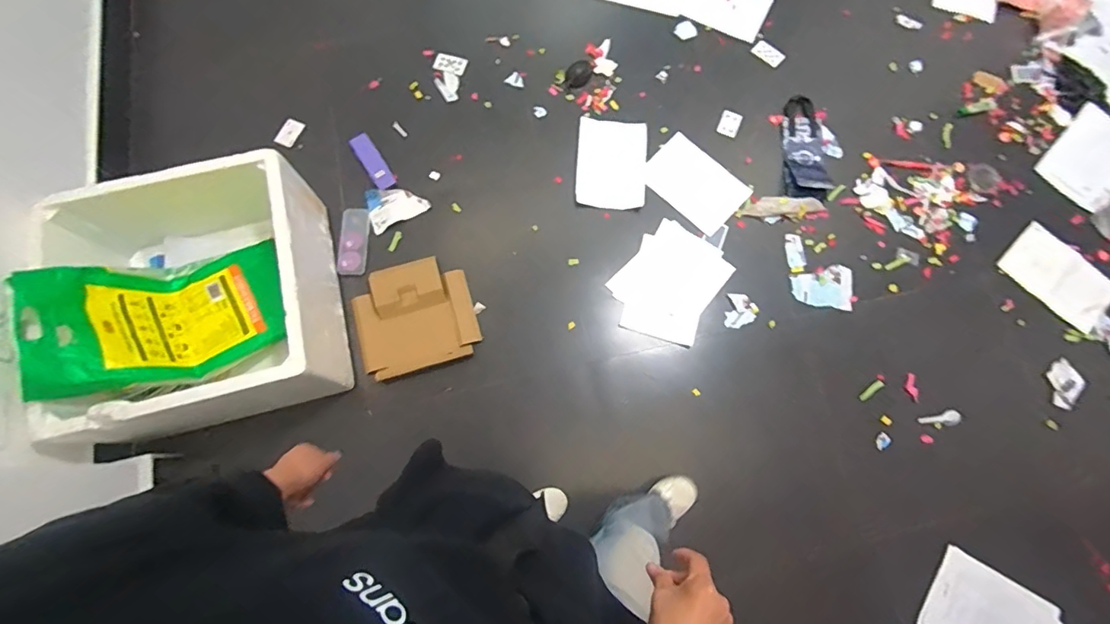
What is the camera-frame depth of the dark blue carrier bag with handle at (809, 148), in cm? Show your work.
Opposite edges: (802, 95), (808, 197)
Real size across the line of sight ~ 30.2 cm
Size in the image = sqrt((808 - 802)**2 + (197 - 95)**2) = 102 px
Focal length ~ 510 px
Distance from the camera = focal length * real size / size in the image = 510 * 30.2 / 102 = 151.0 cm
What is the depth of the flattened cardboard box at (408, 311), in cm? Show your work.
Opposite edges: (356, 334), (474, 303)
Real size across the line of sight ~ 32.7 cm
Size in the image = sqrt((474 - 356)**2 + (334 - 303)**2) = 122 px
Distance from the camera = focal length * real size / size in the image = 510 * 32.7 / 122 = 136.7 cm
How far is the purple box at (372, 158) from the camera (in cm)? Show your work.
Opposite edges: (355, 136), (389, 188)
Real size across the line of sight ~ 18.2 cm
Size in the image = sqrt((389 - 355)**2 + (188 - 136)**2) = 62 px
Distance from the camera = focal length * real size / size in the image = 510 * 18.2 / 62 = 149.7 cm
